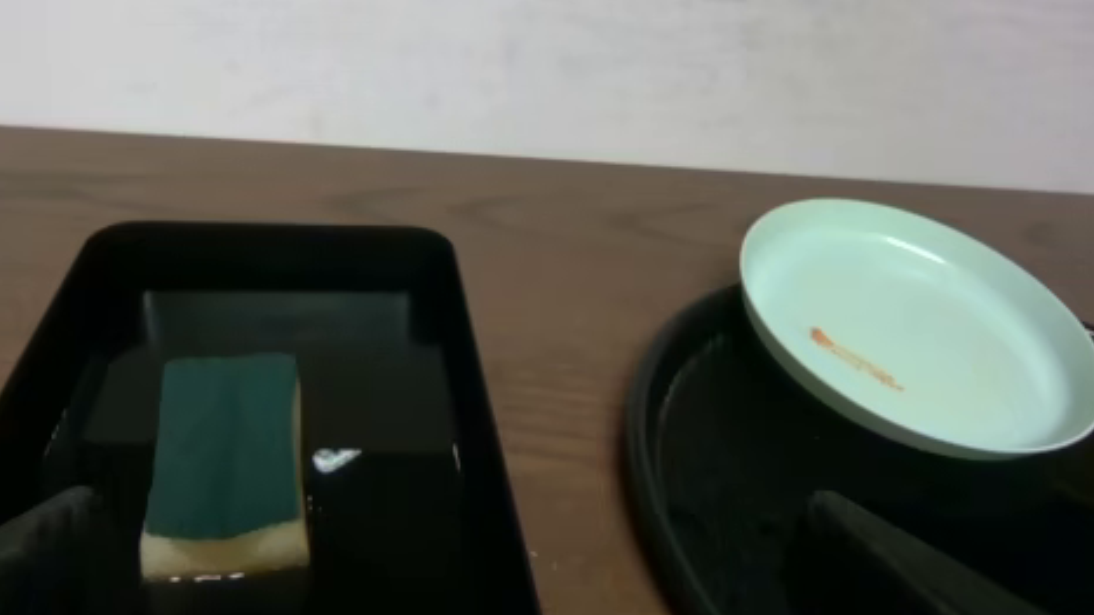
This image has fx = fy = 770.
Q1. Would a 3 cm gap between the fingers be too small for the sponge? Reply YES or NO.
A1. YES

Q2. Pick the round tray @ (1059,522) as your reference: is the sponge to the left or to the right in the frame?
A2. left

Q3. In terms of the image's left and right, which way does the smaller rectangular black tray @ (416,609) go to reach the sponge?
A3. left

